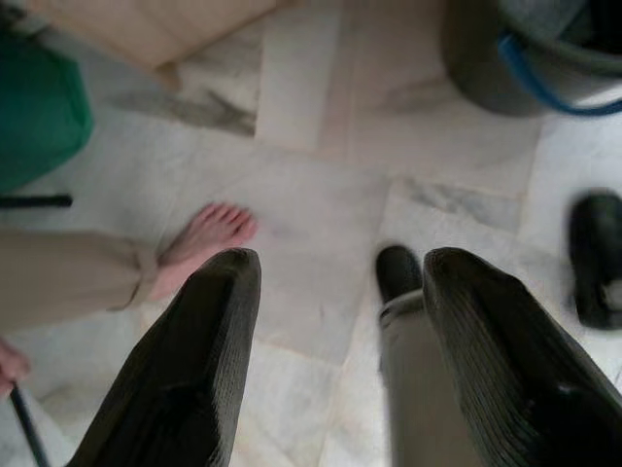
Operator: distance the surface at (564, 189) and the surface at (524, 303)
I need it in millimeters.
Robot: 591 millimeters.
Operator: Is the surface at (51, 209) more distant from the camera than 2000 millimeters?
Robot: No.
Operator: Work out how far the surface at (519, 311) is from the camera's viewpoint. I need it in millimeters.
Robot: 67 millimeters.
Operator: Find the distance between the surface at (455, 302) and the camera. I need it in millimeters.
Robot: 80 millimeters.
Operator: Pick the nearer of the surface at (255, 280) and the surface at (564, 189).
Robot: The surface at (255, 280).
